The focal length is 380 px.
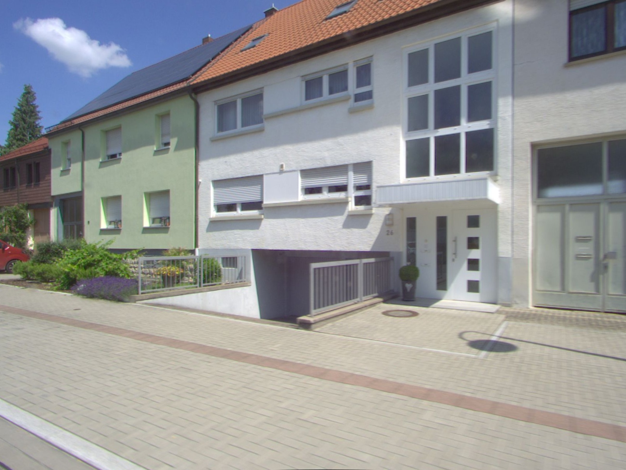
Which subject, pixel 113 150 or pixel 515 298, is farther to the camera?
pixel 113 150

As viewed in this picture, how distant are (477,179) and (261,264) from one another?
7.81m

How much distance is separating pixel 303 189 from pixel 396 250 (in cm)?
347

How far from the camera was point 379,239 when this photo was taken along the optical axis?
10.1m

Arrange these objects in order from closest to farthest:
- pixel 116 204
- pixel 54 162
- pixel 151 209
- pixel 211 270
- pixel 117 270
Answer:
pixel 211 270 → pixel 117 270 → pixel 151 209 → pixel 116 204 → pixel 54 162

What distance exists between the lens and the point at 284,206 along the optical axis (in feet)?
39.3

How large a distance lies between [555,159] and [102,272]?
12768 millimetres

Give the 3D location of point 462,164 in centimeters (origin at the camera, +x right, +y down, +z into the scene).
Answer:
(352, -159, 897)

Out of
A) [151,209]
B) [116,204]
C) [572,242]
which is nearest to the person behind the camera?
[572,242]

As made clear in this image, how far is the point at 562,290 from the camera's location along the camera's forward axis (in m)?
8.02

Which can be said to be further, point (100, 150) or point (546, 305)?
point (100, 150)

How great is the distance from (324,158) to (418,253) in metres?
3.78

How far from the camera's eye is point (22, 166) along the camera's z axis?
2282 centimetres

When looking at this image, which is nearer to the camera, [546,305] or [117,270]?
[546,305]

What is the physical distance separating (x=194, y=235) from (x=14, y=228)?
1494cm

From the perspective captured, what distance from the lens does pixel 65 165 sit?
20053mm

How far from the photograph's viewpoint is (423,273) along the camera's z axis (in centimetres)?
957

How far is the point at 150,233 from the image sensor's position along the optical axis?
15.7 meters

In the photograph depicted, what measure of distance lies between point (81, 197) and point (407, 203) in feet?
57.8

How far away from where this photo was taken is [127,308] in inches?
342

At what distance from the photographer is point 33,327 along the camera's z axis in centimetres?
690

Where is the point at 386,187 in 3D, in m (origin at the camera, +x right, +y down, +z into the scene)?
(1.92, -1.19, 9.98)

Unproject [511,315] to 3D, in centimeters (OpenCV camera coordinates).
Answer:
(399, 154, 754)
